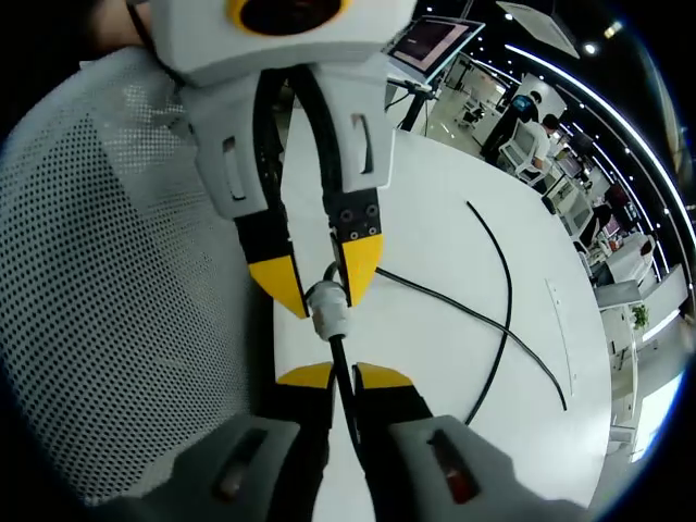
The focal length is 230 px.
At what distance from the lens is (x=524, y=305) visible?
1.096 feet

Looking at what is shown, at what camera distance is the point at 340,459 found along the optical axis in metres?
0.154

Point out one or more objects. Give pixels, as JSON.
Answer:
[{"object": "thin black cable", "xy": [338, 350]}]

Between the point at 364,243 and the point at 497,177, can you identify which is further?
the point at 497,177

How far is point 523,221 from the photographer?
51.6 cm

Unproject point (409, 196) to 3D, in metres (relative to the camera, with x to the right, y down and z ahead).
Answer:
(0.104, -0.117, 0.374)

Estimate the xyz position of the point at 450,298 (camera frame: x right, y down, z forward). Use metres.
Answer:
(0.137, 0.046, 0.286)

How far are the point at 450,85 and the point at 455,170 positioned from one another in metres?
5.863

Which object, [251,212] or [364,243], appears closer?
[251,212]

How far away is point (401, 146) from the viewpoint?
1.561 ft

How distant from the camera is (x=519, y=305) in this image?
12.93 inches

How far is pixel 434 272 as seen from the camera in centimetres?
30.0

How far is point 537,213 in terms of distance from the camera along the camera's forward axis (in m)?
0.619

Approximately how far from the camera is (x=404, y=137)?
0.512 metres

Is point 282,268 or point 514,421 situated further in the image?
point 514,421

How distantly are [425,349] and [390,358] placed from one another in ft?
0.151

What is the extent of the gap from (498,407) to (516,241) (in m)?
0.377

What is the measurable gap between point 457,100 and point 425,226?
583.4 cm
